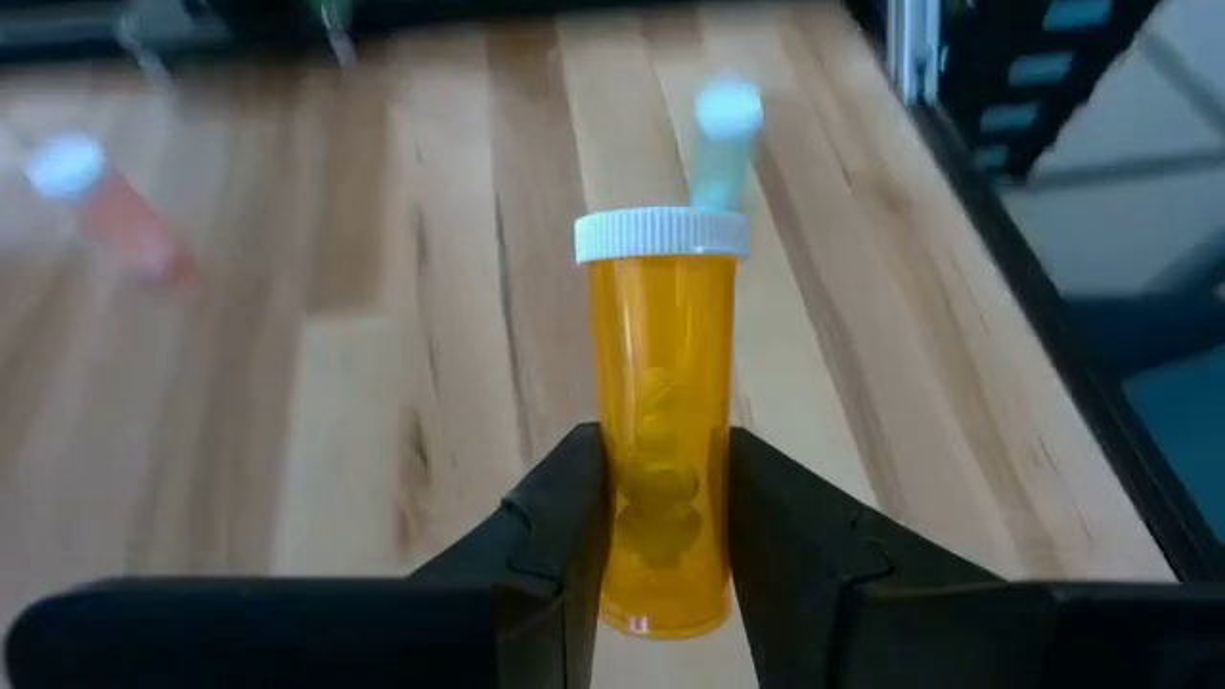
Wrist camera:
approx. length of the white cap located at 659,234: 0.026 m.
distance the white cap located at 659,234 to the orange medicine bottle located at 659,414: 0.025 m.
